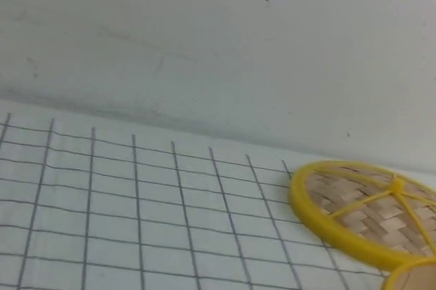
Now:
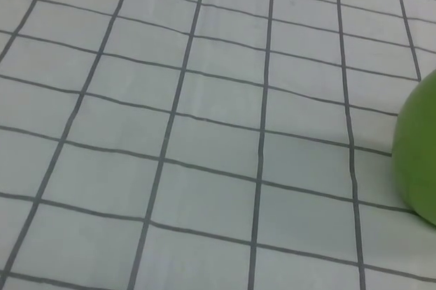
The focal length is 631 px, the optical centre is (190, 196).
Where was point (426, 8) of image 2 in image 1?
[214, 265]
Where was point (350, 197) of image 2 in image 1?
out of view
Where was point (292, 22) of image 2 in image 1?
out of view
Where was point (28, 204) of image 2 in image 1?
out of view
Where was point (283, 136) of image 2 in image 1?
out of view
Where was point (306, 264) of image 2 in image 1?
out of view
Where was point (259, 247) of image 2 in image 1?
out of view
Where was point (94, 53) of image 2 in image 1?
out of view
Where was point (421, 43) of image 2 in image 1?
out of view
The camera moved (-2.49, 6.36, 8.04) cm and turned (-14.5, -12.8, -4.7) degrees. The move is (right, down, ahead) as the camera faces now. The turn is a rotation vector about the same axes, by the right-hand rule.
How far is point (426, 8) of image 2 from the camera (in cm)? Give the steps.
Match in image 1: (214, 265)
Lens distortion: small
Corrected for the turn = (214, 265) rotated by (14.5, 12.8, 4.7) degrees = (361, 111)
Parallax in y = 111 - 8 = 103 px
Pixels from centre = 111 - 196 = -85 px
Depth = (focal length × move down - pixels from centre × move ahead) / parallax = (631 × 6.36 - (-85) × 8.04) / 103 = (4013.16 - (-683.4)) / 103 = 4696.56 / 103 = 45.6 cm
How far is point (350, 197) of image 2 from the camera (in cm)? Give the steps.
Match in image 1: out of view, so can't triangulate
Depth ≈ 30.4 cm
